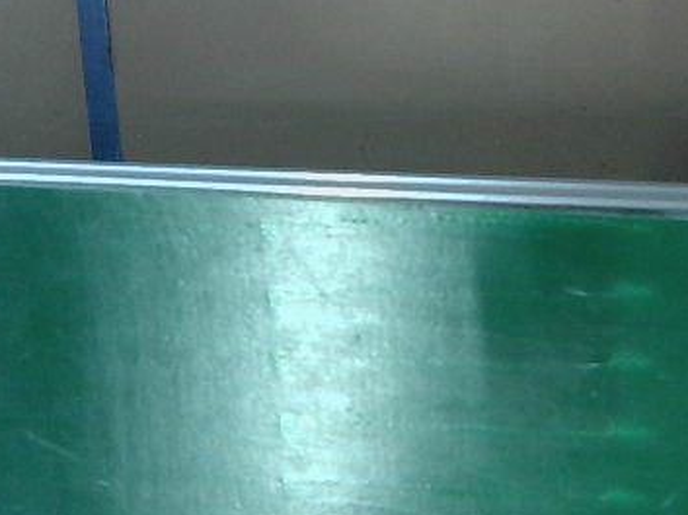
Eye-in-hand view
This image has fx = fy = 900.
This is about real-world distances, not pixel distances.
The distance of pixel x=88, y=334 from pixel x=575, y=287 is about 11.4 cm.
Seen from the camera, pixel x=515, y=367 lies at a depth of 18.1 cm.
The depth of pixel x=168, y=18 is 26.5 cm.
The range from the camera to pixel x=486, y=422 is 18.7 cm.
